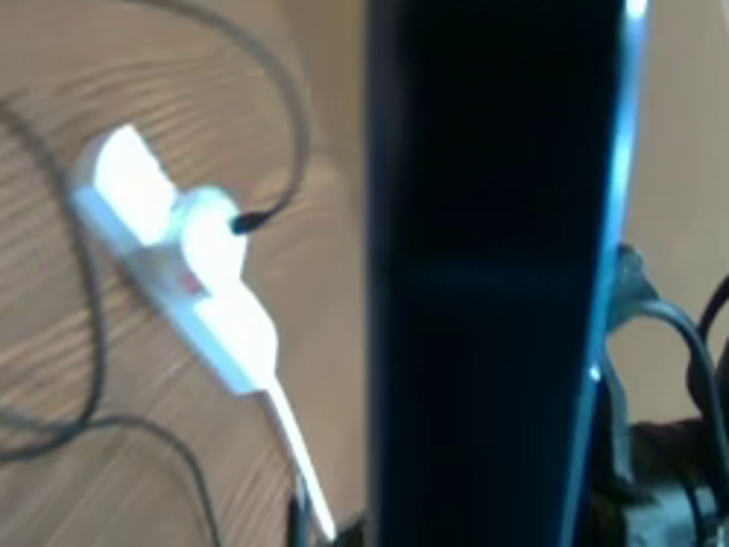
Given pixel column 267, row 13 and pixel column 291, row 410, return the one farther from the camera.
Answer: I'd go with pixel column 267, row 13.
Is pixel column 218, row 250 at less than 42 cm from the camera? True or false?
Answer: False.
Tell me by how much pixel column 668, row 358 is farther from the camera than pixel column 1, row 133.
Answer: Estimated 50.5 cm.
Now find how far pixel column 141, row 71 is from pixel column 218, row 250.
Answer: I'd say 16.9 cm.
Note to self: check how much farther pixel column 346, row 92 is from the camera than pixel column 141, row 71.
Answer: Depth difference is 34.4 cm.
